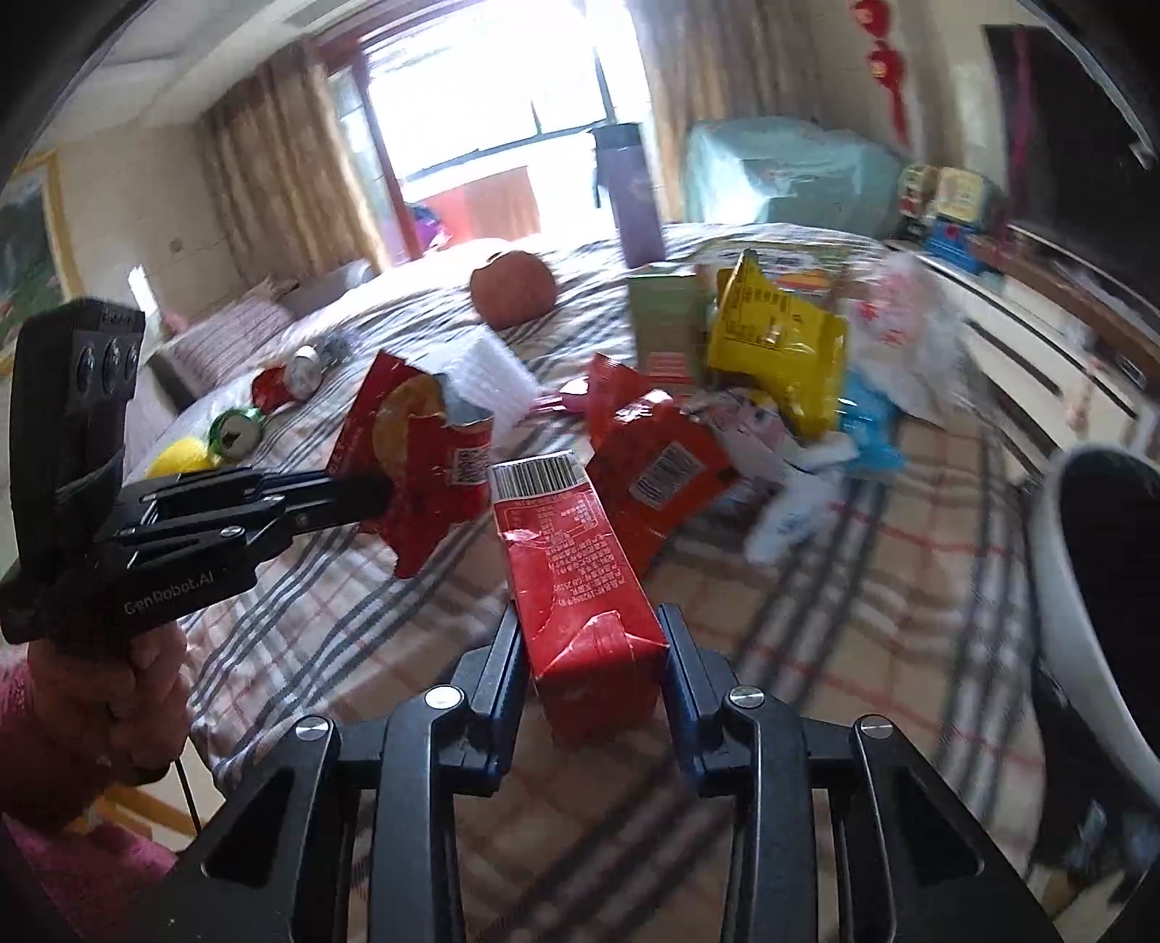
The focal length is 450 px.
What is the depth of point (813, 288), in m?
0.298
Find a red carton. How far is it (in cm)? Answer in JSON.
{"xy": [573, 574], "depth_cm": 11.4}
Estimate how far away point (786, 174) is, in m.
1.274
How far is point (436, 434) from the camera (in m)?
0.148
